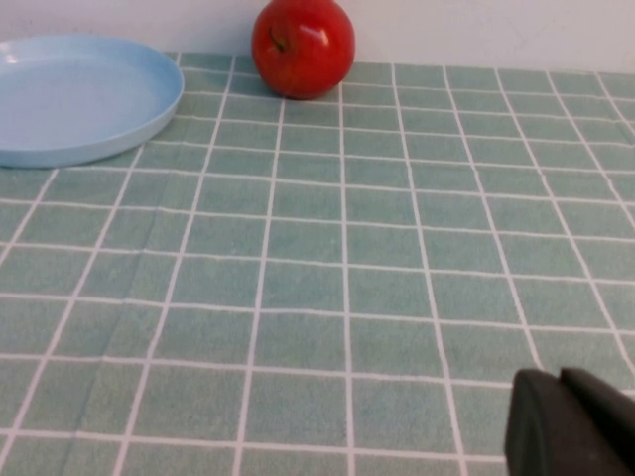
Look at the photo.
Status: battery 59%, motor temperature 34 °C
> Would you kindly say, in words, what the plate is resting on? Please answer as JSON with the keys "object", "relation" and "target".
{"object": "plate", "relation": "on", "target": "green surface with grid lines"}
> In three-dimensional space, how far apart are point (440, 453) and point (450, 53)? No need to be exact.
15 inches
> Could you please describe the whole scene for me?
A green surface with a grid of pale lines fills most of the view. A light blue plate is partly visible at the upper left, and a shiny red, round object that looks like an apple sits near the top. Part of a dark gripper shows in the lower right corner.
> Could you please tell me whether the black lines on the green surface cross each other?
The lines do cross each other, but they are pale rather than black.
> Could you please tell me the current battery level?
It is 59%.
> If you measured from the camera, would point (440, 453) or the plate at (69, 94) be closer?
point (440, 453)
